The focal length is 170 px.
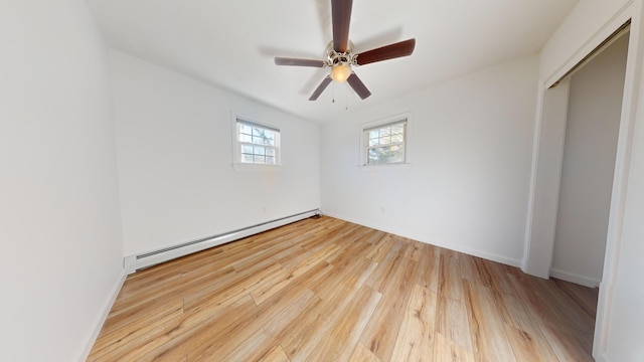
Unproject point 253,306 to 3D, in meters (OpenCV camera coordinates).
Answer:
(-0.54, 0.98, 1.30)

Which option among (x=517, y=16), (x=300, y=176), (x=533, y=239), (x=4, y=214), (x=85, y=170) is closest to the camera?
(x=4, y=214)

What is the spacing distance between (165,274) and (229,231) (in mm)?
818

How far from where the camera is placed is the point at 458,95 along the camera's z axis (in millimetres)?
2074

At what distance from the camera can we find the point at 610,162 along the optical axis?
141 centimetres

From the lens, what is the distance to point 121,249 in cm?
163

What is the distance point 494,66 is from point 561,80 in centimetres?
58

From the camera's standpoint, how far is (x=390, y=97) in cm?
256

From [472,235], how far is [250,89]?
350 cm

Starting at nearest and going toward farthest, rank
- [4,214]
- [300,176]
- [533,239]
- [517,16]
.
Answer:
[4,214] → [517,16] → [533,239] → [300,176]

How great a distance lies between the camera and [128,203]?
1724 millimetres

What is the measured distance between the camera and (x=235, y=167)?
250 cm

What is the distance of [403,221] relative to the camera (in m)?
2.63

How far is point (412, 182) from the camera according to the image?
99.1 inches

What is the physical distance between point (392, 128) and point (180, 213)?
10.6ft

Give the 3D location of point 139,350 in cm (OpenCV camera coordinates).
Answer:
(-107, 100, 97)

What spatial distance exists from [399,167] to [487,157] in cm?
98

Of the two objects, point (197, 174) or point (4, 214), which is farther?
point (197, 174)

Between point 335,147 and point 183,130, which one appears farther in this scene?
point 335,147

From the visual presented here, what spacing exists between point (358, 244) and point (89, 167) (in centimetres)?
262

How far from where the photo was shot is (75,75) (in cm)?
105

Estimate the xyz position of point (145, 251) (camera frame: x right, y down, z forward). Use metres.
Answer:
(-1.92, 0.77, 1.80)

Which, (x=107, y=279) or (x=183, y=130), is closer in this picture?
(x=107, y=279)
